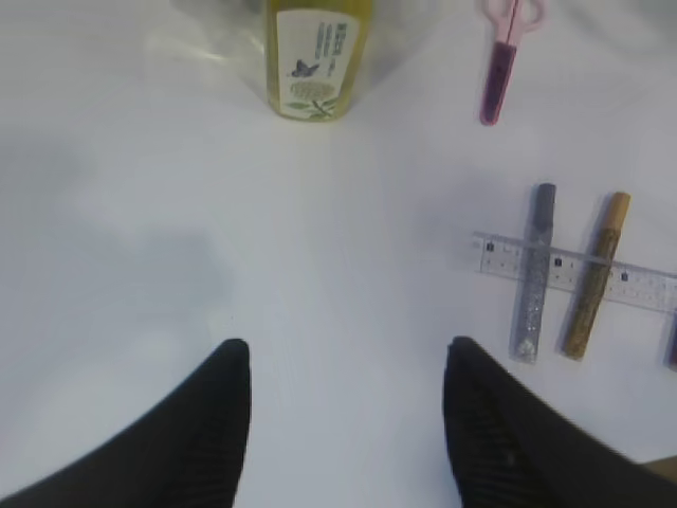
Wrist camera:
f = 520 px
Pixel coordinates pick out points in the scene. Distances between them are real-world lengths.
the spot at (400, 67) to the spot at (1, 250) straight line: 12.1 inches
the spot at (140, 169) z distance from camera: 14.2 inches
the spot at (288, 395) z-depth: 13.4 inches
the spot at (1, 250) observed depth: 13.3 inches
